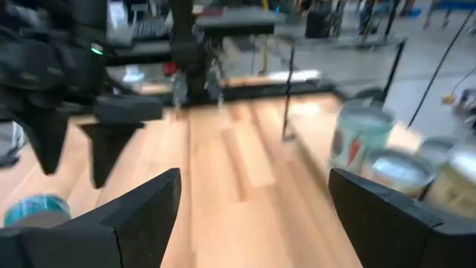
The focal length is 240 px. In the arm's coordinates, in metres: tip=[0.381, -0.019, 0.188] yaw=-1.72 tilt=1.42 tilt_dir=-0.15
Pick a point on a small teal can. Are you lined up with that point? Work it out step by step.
Small teal can: pixel (42, 211)
Going straight down, the gripper lands: below the picture
Gap right in the picture ≈ -0.231 m
Gap up in the picture ≈ 0.106 m
Picture right, in the arm's axes = (cos(yaw), sin(yaw)) = (cos(-1.72), sin(-1.72)) = (-0.149, -0.989)
Picture up, in the arm's axes = (-sin(yaw), cos(yaw)) = (0.989, -0.149)
Move = gap right · picture right + gap up · picture up = -0.231 · (-0.149, -0.989) + 0.106 · (0.989, -0.149) = (0.139, 0.213) m
Target = tip + move = (0.381, -0.019) + (0.139, 0.213) = (0.520, 0.194) m
Length of the move = √(0.139² + 0.213²) = 0.254 m
Lined up (within 0.02 m)? 0.254 ≥ 0.02, so no
